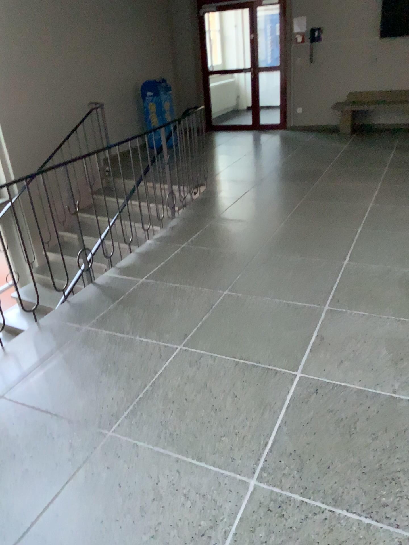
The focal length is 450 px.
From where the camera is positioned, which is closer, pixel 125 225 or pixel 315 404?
pixel 315 404

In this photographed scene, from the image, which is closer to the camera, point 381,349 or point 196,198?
point 381,349

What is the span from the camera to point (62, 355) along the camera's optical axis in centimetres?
259

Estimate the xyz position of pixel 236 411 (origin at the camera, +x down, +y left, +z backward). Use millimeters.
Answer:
(665, -152, -2078)

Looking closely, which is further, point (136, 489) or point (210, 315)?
point (210, 315)

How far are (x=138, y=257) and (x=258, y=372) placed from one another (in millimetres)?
1758

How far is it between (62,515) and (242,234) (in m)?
2.75

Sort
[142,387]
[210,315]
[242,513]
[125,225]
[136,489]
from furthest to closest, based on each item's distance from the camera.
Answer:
[125,225], [210,315], [142,387], [136,489], [242,513]

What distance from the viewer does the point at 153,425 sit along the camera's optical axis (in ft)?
6.68

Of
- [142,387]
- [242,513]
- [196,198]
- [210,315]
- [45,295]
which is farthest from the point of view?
[196,198]

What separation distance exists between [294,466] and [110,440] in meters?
0.79

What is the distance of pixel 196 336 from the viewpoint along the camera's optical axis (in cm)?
265

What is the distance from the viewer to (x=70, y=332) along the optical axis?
9.16 feet

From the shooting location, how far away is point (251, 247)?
147 inches

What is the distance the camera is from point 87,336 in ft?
9.00

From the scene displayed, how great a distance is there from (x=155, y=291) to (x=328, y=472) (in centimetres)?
177

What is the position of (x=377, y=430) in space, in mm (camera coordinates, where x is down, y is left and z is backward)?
(690, -732, -1902)

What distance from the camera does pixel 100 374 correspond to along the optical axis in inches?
94.7

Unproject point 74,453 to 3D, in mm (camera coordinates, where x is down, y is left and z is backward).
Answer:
(800, 552, -1929)

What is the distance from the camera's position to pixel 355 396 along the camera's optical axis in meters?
2.09

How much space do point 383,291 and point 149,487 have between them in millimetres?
1929

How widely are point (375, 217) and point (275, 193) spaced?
1151mm

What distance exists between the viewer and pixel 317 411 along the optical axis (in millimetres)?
2027
